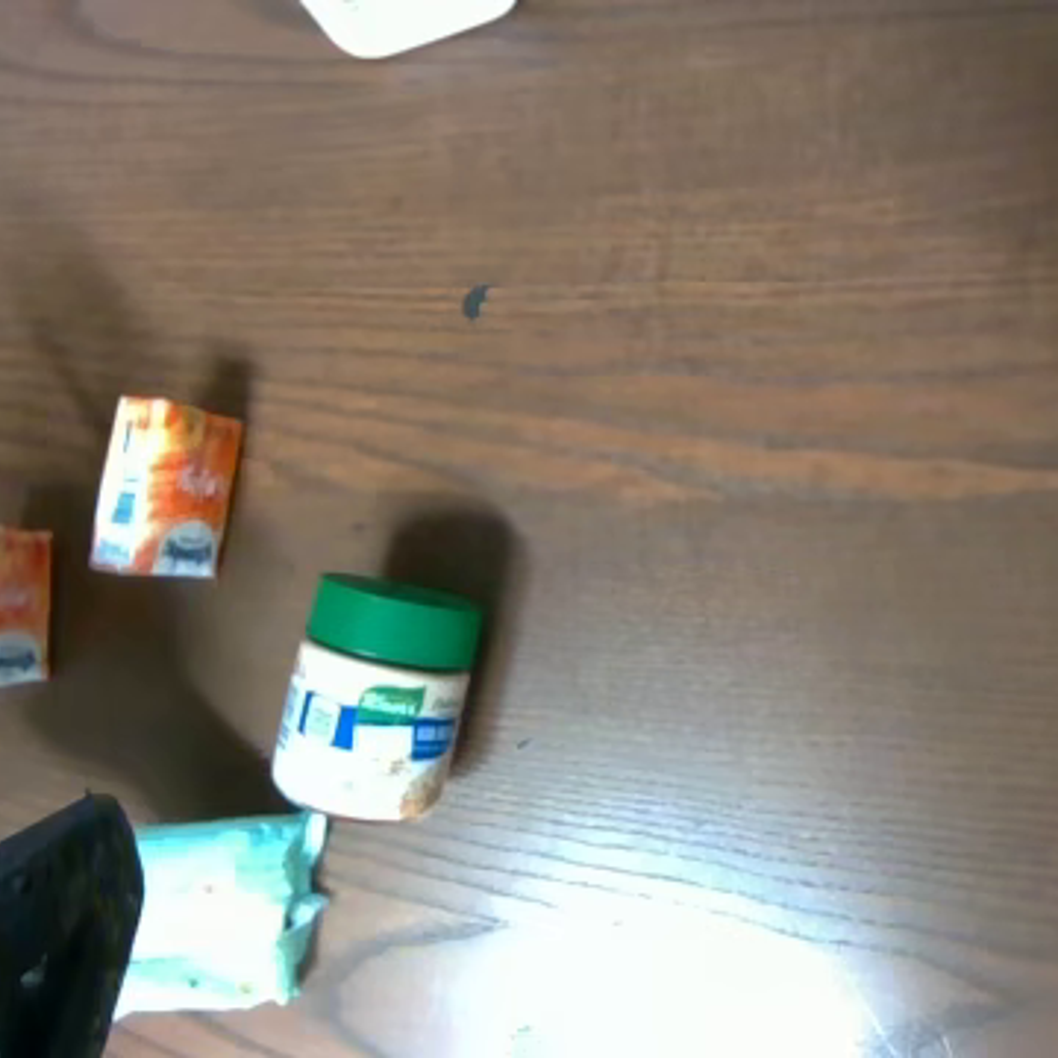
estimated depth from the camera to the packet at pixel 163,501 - 40 cm
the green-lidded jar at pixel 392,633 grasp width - 6 cm
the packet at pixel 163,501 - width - 5 cm
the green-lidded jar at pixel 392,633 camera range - 35 cm
